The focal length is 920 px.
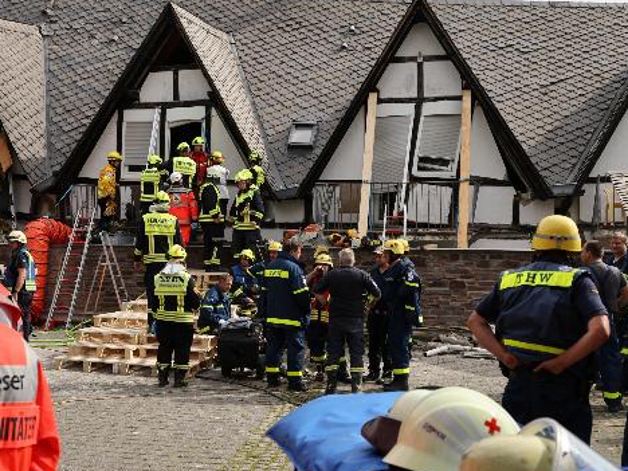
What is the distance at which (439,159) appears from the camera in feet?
71.2

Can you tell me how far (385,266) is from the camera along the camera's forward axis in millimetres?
12732

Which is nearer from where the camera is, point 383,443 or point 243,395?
point 383,443

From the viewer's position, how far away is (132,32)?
27.1 metres

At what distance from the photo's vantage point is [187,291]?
468 inches

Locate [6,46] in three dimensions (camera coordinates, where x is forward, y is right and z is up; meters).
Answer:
(24.54, -8.40, 5.19)

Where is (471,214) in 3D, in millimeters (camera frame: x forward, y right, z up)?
(21343, 3507, 480)

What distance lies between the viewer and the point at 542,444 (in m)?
2.64

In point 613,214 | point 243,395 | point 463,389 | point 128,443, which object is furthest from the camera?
point 613,214

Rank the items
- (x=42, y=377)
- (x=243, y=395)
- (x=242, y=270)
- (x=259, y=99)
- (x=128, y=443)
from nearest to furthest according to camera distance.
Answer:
(x=42, y=377), (x=128, y=443), (x=243, y=395), (x=242, y=270), (x=259, y=99)

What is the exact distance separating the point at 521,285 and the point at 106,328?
9.76 m

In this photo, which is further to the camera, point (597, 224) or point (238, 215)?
point (597, 224)

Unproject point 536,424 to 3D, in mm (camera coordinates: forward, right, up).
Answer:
(2862, 660, -568)

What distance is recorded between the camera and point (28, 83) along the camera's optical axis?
80.1 ft

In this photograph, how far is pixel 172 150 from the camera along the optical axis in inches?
881

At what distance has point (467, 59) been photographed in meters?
24.0

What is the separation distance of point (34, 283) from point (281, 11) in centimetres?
1449

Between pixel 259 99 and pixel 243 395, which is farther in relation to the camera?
pixel 259 99

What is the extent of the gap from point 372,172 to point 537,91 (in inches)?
188

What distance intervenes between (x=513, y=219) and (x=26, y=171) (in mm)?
11640

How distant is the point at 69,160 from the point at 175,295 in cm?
1117

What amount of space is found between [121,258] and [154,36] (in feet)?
18.6

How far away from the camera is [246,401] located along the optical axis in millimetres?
11184
